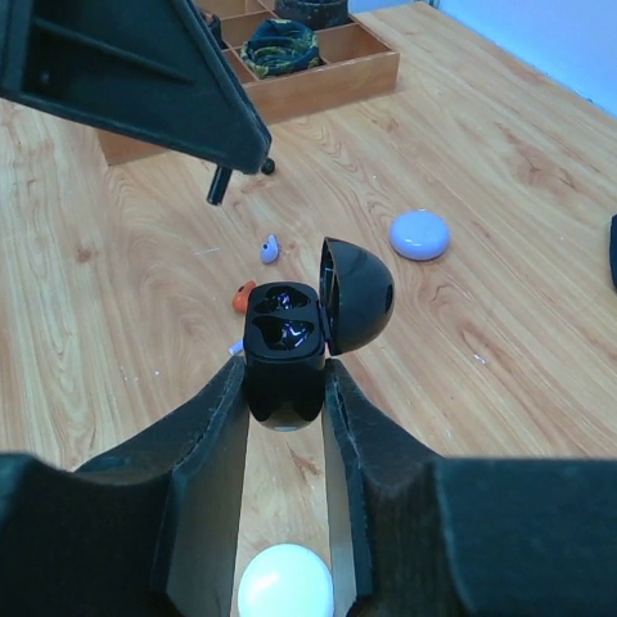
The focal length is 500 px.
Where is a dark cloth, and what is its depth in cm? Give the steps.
Location: (282, 48)
Edge pixels: (242, 52), (316, 41)
Size in pixels = sqrt((316 - 242)^2 + (52 - 41)^2) = 75 px
Actual size: about 8.3 cm
Distance from the camera = focal length * actual size / size in pixels = 500 * 8.3 / 75 = 55.3 cm
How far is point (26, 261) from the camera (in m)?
0.421
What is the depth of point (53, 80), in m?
0.156
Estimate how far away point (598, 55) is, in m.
0.596
